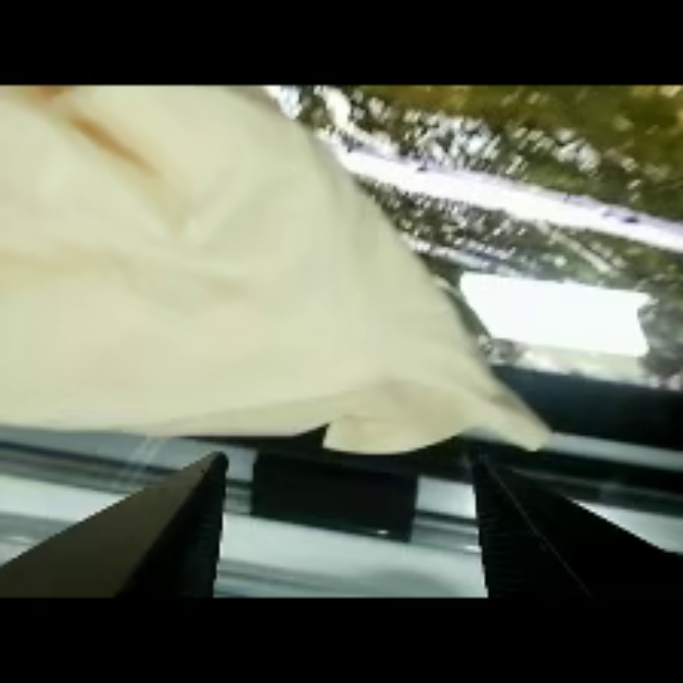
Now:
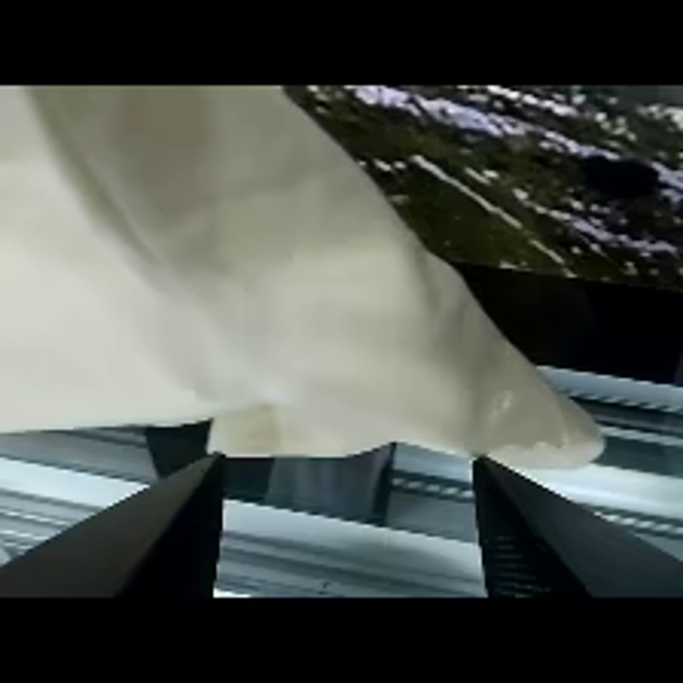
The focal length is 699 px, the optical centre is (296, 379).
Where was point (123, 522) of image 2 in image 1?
on the gripper
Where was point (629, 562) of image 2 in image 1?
on the gripper
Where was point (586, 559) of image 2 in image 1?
on the gripper
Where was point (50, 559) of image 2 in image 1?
on the gripper
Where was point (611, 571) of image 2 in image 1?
on the gripper
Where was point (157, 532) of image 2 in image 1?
on the gripper
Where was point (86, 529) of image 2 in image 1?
on the gripper
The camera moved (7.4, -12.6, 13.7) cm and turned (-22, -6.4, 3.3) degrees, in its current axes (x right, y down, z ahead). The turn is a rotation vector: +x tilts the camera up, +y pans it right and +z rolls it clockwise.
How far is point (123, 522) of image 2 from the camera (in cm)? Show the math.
Same point in image 1: it moves with the camera, so can't triangulate
Depth ≈ 12.8 cm
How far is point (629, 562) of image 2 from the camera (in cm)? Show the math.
Same point in image 1: it moves with the camera, so can't triangulate
Depth ≈ 11.5 cm
